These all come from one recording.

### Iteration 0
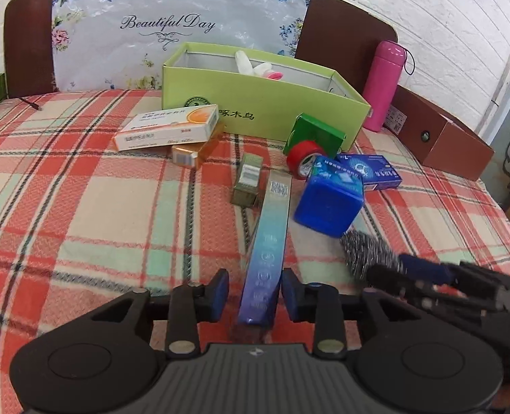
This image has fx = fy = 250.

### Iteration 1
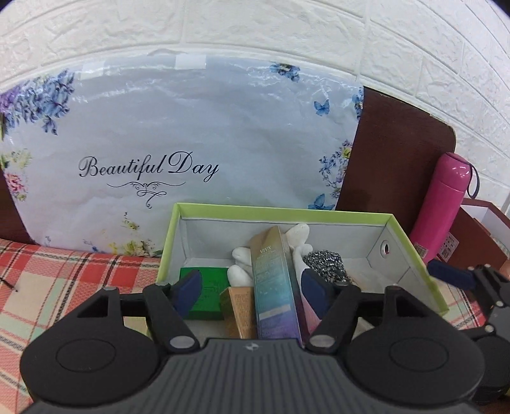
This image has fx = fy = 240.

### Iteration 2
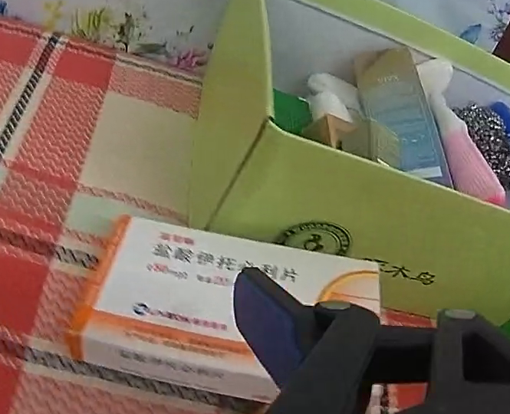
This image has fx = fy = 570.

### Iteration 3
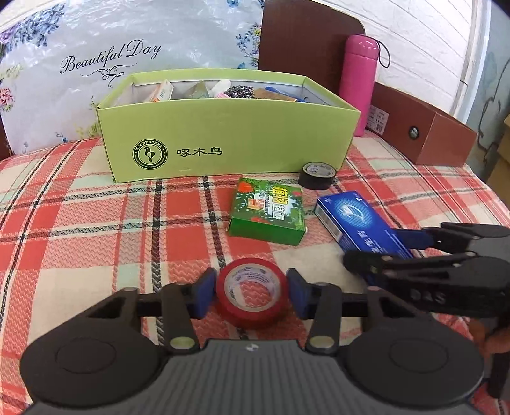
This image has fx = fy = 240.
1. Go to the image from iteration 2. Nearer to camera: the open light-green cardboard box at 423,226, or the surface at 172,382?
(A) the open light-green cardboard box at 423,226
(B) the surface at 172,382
(B)
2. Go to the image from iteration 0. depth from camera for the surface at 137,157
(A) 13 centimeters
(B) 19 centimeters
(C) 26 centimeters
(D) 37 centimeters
(C)
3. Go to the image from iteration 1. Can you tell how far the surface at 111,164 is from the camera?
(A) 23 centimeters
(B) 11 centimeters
(A)
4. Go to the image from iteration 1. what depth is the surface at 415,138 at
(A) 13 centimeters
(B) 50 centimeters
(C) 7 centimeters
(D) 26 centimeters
(D)
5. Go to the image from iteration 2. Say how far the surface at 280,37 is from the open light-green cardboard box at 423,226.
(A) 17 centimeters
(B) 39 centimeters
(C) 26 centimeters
(A)
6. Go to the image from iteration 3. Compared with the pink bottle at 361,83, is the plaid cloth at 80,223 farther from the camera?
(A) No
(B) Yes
(A)
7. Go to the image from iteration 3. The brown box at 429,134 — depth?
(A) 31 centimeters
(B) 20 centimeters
(A)
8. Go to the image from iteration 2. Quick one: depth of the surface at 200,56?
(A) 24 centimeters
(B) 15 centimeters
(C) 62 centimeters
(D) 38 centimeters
(D)
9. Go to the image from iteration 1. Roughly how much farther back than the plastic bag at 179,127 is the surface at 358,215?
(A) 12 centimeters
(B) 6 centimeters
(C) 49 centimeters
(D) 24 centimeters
(B)
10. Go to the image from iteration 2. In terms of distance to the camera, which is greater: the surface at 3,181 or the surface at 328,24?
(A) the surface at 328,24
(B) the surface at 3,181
(A)
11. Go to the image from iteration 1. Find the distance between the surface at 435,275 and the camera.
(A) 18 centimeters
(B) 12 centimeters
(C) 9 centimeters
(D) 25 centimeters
(A)
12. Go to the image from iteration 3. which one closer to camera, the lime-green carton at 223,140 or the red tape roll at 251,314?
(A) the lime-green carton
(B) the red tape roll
(B)
